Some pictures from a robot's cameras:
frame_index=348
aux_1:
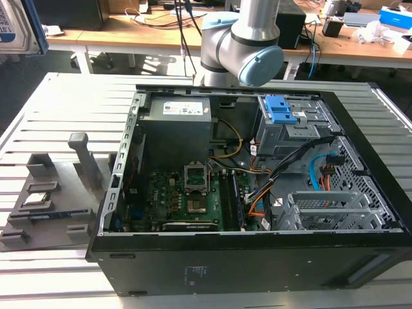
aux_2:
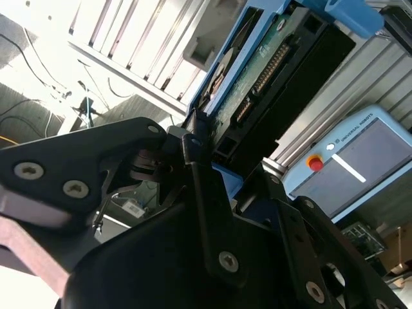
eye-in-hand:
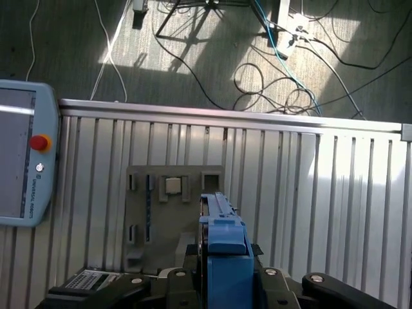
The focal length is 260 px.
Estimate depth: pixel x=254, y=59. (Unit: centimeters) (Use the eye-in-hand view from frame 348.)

141 centimeters.

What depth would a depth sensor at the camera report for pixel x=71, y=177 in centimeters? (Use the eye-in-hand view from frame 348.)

55 centimeters.

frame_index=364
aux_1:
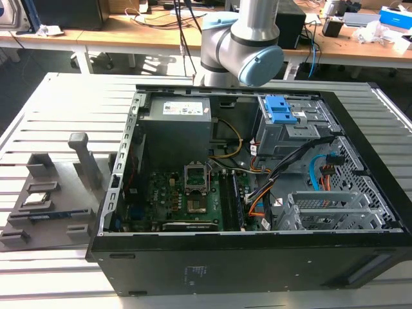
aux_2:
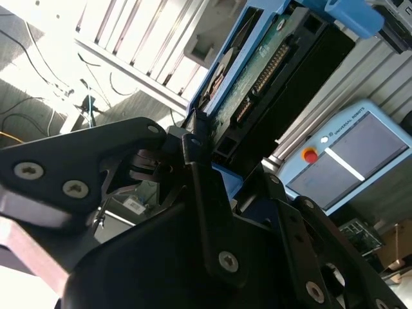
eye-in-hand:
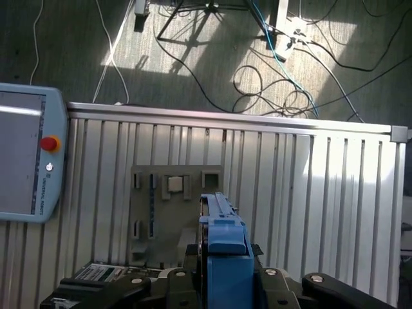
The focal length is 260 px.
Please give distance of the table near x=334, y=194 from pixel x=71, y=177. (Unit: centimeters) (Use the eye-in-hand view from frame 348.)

57 centimeters.

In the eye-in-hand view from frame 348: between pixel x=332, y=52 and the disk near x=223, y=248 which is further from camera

Pixel x=332, y=52.

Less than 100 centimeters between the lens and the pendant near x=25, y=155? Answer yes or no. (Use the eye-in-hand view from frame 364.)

Yes.

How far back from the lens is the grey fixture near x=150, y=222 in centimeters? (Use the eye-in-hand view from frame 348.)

53 centimeters.

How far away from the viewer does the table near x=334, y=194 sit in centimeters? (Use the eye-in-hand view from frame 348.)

55 centimeters.

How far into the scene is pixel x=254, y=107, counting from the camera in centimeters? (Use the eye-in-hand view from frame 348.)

140 centimeters.

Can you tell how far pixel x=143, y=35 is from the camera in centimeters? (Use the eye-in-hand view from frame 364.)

144 centimeters.

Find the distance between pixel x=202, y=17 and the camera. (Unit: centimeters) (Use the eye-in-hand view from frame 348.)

141 centimeters.

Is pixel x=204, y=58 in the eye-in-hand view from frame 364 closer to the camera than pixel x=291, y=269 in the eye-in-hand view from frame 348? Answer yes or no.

No.

